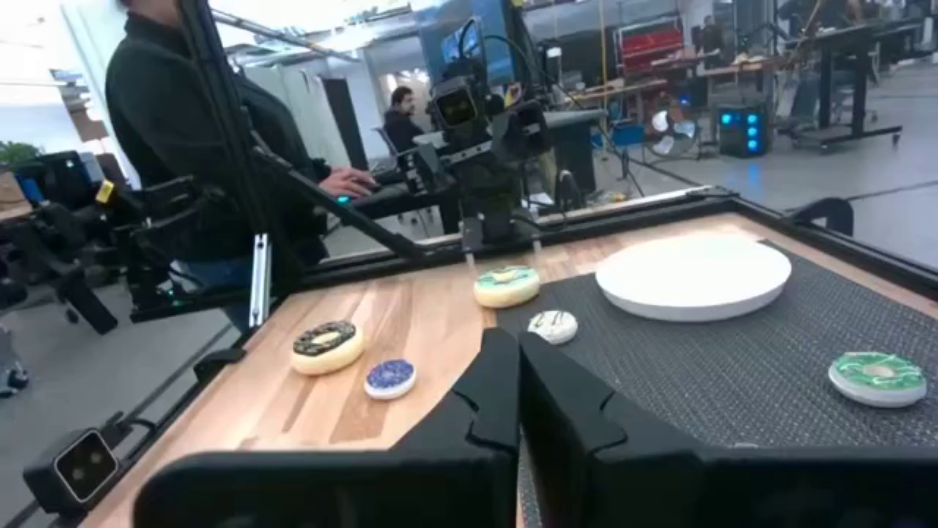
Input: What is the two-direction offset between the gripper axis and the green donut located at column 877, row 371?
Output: 26.1 centimeters right / 12.3 centimeters down
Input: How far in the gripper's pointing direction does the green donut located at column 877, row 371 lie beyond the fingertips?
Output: 17.9 centimeters
